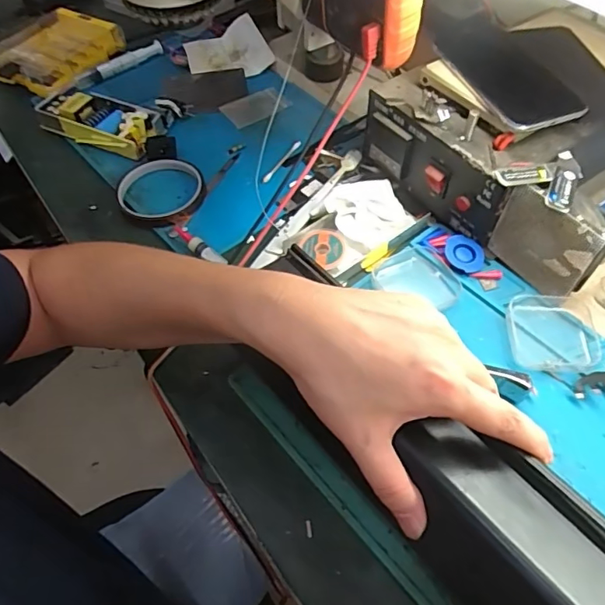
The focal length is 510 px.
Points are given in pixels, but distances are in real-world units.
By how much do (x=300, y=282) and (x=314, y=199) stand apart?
224 mm

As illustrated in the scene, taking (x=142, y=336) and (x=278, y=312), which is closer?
(x=278, y=312)

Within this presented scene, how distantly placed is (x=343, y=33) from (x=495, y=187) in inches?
6.89

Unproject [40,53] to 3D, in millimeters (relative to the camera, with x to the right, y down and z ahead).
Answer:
(-321, -306, 631)

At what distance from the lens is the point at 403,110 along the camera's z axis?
46.2 cm

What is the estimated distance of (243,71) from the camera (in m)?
0.638

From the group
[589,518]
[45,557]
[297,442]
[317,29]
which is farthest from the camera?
[317,29]

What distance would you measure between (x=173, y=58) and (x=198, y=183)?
0.772 ft

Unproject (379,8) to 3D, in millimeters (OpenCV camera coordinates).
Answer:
(55, -210, 368)

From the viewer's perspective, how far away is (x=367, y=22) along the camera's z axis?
38.3 cm

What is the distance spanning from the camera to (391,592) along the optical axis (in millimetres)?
317

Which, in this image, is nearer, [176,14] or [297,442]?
[297,442]

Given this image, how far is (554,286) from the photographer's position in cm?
43.6

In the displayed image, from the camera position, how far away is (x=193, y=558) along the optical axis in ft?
1.856

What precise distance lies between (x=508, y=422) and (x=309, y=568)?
0.157 m

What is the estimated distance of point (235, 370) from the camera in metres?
0.397

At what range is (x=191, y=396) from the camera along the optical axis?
398 millimetres

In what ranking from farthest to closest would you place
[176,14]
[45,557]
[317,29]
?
[317,29]
[176,14]
[45,557]

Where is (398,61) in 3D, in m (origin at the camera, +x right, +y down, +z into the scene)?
(0.075, -0.189, 0.402)

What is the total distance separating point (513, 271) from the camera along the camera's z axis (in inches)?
17.81

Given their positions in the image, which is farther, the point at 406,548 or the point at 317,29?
the point at 317,29

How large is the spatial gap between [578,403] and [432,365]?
0.184 meters

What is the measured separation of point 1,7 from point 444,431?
81.5 centimetres
